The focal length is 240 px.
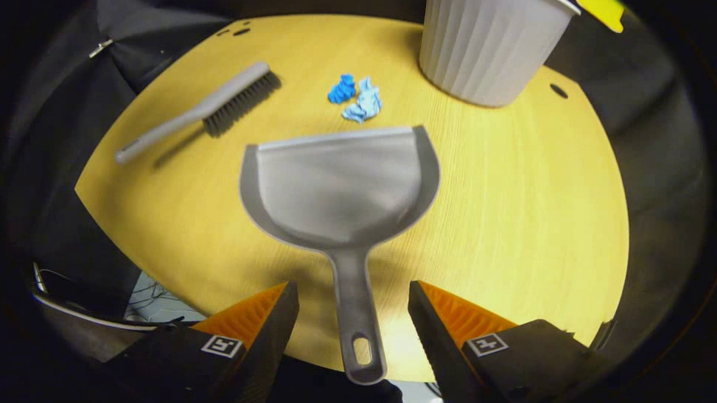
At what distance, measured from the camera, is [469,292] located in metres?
0.207

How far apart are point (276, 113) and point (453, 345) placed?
0.353m

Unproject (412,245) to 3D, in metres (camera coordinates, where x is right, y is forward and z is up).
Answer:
(0.054, 0.230, -0.051)

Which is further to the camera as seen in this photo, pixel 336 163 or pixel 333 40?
pixel 333 40

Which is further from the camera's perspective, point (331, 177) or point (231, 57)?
point (231, 57)

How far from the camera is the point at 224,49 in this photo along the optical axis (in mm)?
429

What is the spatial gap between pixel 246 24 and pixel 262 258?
0.812 meters

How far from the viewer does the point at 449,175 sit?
0.848ft

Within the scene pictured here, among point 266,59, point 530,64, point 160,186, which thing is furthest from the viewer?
point 266,59

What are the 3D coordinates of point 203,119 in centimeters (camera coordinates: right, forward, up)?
(-21.7, 25.9, 12.7)

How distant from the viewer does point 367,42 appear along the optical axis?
38.3 cm

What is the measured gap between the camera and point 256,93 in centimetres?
29.9

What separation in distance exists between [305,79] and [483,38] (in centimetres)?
28.2

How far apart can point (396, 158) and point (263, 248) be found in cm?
18.6

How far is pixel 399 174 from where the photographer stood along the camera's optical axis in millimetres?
255

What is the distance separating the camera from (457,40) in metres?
0.206

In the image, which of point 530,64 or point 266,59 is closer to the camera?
point 530,64

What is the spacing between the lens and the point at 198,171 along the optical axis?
273mm

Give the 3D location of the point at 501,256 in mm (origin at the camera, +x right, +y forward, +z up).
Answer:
(157, 220, -72)

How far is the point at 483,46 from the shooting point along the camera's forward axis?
0.189 metres

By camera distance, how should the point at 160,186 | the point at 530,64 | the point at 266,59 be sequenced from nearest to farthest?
the point at 530,64, the point at 160,186, the point at 266,59

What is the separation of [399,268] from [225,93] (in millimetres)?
327

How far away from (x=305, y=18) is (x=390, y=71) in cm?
42.3
